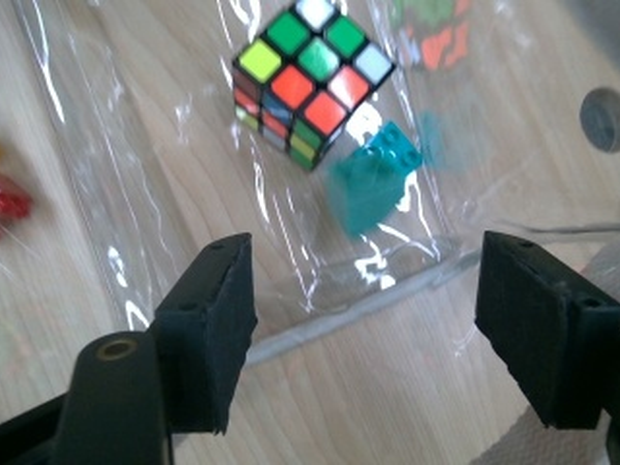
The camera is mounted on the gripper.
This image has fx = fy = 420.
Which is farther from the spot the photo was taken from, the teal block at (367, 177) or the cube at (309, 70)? the teal block
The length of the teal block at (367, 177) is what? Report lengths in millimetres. 60 mm
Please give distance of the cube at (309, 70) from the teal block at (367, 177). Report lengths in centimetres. 6.9 cm
